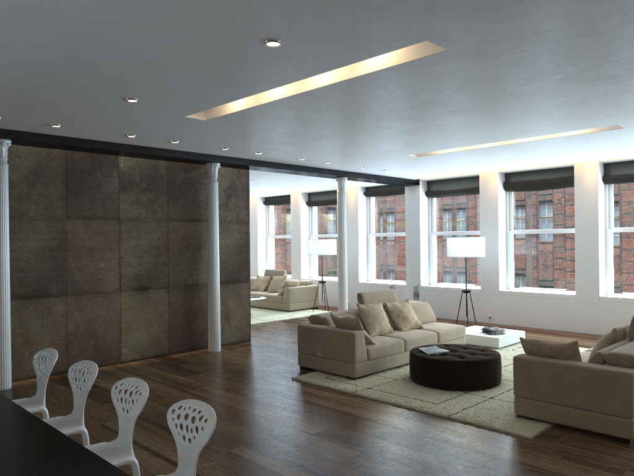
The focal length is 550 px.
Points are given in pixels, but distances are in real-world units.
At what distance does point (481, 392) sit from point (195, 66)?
4.39 meters

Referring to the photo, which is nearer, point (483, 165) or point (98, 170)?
point (98, 170)

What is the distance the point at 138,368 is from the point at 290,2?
5742 mm

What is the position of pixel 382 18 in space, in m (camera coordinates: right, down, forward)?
(0.39, -1.31, 3.27)

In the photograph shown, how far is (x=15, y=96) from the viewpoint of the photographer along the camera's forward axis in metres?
4.90

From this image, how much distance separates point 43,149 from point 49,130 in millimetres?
709

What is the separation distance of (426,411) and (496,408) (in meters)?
0.71

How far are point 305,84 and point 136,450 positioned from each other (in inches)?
133

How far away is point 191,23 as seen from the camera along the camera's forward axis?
10.9 ft

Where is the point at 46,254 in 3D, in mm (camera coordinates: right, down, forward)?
(-3439, 209, 6986)

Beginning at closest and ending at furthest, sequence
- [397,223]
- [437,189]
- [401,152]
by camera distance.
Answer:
1. [401,152]
2. [437,189]
3. [397,223]

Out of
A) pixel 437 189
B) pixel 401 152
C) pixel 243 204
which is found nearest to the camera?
pixel 401 152

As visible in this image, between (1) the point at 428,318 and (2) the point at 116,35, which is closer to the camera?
(2) the point at 116,35

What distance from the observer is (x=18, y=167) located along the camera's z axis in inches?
266

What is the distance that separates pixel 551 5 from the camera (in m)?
3.12

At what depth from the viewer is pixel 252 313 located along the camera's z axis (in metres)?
12.8

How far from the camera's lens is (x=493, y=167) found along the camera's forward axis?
33.1 ft

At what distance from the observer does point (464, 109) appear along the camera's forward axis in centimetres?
557

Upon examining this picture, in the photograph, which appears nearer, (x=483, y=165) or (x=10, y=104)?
(x=10, y=104)

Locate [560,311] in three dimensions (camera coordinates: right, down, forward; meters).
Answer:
(4.41, 1.33, 9.94)

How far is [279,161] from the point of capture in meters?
9.03

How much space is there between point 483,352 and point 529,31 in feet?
12.9

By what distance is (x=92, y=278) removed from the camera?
740cm
